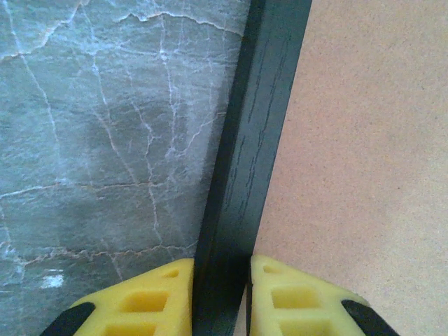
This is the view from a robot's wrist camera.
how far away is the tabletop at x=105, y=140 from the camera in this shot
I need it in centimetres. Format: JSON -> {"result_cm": 8.6}
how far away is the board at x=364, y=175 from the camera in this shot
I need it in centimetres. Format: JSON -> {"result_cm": 11.4}
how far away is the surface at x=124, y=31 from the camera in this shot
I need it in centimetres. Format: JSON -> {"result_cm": 8.3}
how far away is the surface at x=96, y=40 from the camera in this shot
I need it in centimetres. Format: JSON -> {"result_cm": 8.1}
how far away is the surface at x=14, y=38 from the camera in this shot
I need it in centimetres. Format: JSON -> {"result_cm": 7.6}
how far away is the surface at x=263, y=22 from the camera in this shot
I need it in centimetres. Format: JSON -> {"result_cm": 8.2}
